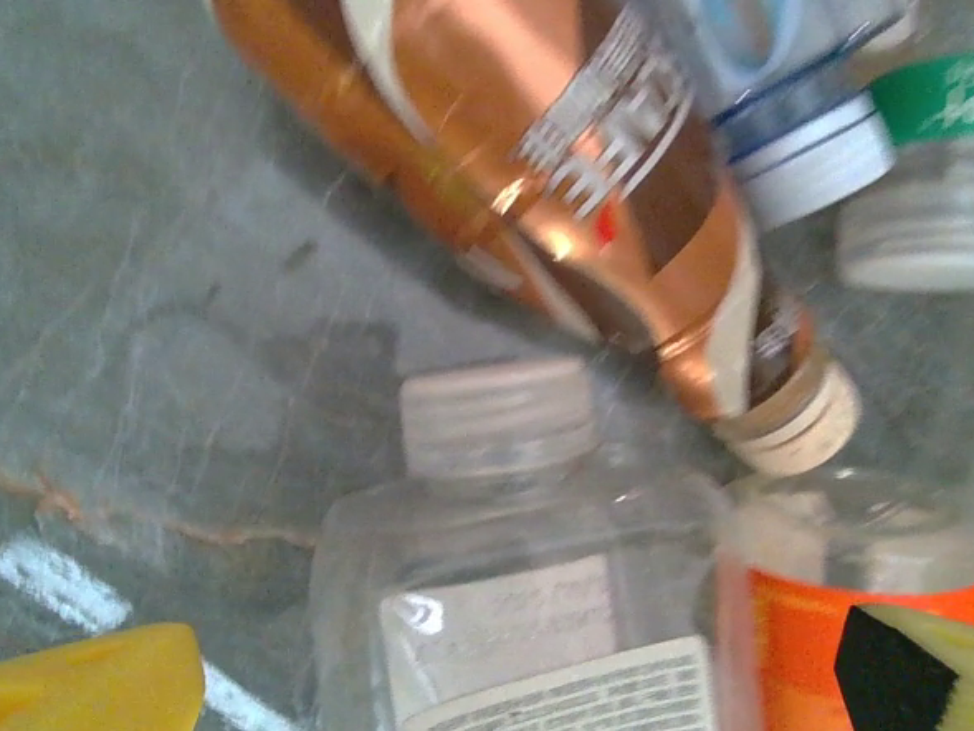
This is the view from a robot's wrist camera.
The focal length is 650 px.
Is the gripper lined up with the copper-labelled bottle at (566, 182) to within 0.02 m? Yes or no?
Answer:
no
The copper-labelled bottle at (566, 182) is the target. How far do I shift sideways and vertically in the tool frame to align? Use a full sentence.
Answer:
To line the gripper up with the copper-labelled bottle at (566, 182) in its own frame, it should move 0.8 cm right and 5.7 cm up.
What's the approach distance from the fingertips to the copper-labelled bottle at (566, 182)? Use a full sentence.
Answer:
In the pointing direction, the distance still to close between the jaws and the copper-labelled bottle at (566, 182) is 4.9 cm.
